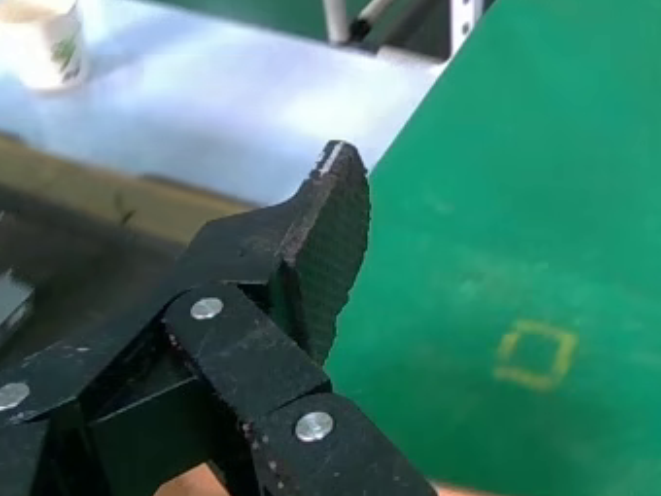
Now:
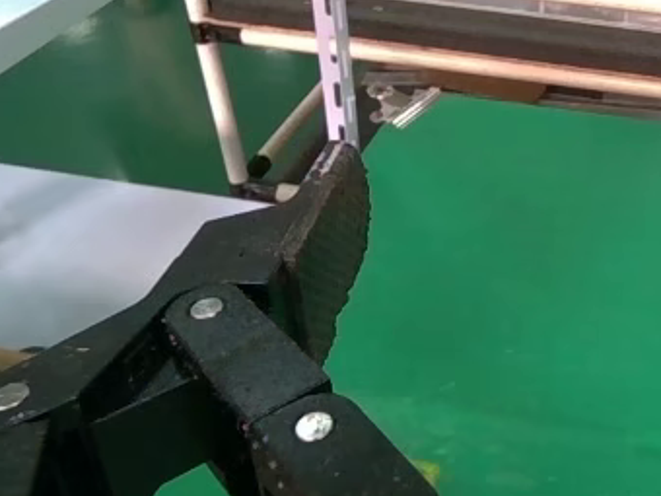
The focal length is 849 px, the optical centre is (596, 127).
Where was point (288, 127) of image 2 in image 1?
out of view
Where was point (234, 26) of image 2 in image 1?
out of view
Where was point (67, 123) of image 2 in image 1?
out of view
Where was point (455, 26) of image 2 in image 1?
out of view
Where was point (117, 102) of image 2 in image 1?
out of view
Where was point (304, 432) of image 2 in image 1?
on the gripper
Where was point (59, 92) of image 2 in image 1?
out of view
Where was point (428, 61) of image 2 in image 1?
out of view
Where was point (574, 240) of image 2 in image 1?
out of view
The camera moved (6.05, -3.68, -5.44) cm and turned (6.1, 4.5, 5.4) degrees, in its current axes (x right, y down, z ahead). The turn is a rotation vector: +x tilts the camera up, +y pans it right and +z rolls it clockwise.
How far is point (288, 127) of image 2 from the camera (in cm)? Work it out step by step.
Same point in image 1: out of view, so can't triangulate
Estimated depth ≈ 142.0 cm
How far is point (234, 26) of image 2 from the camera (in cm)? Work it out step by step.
Same point in image 1: out of view, so can't triangulate
Estimated depth ≈ 109.4 cm
